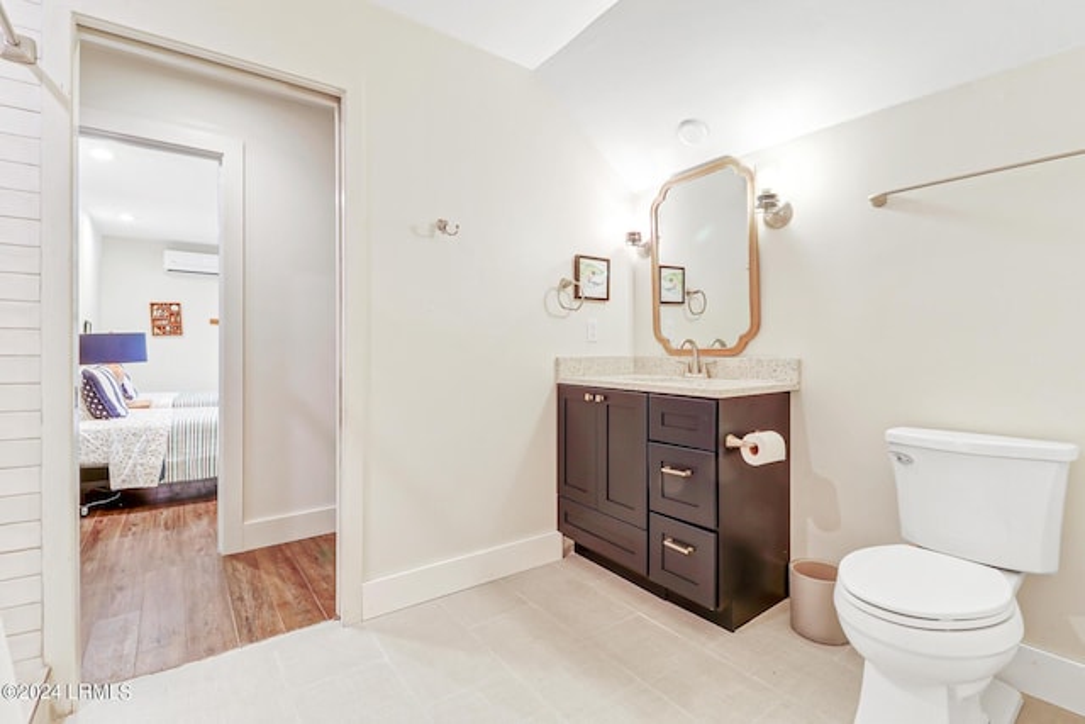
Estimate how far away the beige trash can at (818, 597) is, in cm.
183.4
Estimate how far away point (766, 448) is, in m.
1.820
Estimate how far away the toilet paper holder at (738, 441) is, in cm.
184.8
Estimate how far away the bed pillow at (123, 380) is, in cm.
448.4
